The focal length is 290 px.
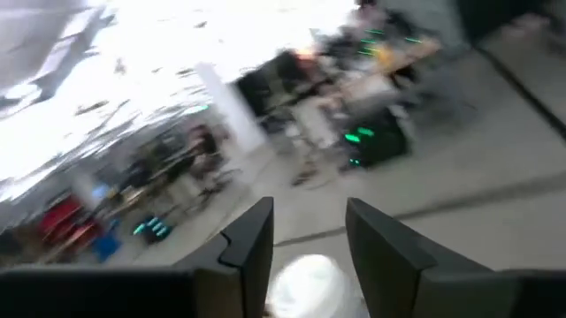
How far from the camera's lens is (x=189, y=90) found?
5.168 meters

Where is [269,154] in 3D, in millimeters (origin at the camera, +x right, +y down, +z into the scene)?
(-286, -116, 5901)

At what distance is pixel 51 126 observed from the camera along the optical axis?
4.677 metres

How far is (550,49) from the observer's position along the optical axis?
306.9 cm

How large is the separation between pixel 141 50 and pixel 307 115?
3.017 metres

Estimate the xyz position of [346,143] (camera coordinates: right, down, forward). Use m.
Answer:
(0.716, -0.185, 3.259)

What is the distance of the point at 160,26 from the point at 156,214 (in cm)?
334.5

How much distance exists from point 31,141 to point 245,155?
139.30 inches

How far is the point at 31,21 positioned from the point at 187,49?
6.891ft

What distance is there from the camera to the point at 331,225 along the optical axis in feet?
8.430

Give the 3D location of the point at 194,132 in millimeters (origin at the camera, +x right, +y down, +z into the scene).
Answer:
(-1677, -523, 5394)

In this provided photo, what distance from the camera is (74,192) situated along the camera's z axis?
494.6 cm

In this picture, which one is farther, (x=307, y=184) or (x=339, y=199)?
(x=307, y=184)

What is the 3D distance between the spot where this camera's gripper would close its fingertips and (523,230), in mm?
1886

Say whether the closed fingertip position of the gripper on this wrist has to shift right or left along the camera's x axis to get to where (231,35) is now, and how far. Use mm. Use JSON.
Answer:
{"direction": "left", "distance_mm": 843}

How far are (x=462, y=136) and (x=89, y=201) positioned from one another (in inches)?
225.84

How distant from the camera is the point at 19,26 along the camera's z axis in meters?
3.920

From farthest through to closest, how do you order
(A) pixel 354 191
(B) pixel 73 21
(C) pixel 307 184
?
1. (B) pixel 73 21
2. (C) pixel 307 184
3. (A) pixel 354 191

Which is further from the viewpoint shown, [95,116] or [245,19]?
[95,116]

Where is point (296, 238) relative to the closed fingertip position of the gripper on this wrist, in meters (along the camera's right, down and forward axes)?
(0.117, 0.724, 2.608)

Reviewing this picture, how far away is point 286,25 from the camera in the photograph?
4.359m

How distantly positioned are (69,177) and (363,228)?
6.066 m

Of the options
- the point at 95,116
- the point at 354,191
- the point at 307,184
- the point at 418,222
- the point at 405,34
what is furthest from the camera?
the point at 95,116

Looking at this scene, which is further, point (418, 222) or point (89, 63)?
point (89, 63)

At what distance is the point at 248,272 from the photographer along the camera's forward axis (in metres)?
0.066

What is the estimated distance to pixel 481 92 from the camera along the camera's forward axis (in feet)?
10.419

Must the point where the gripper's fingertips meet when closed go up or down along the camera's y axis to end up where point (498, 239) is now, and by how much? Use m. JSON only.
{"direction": "down", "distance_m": 0.411}
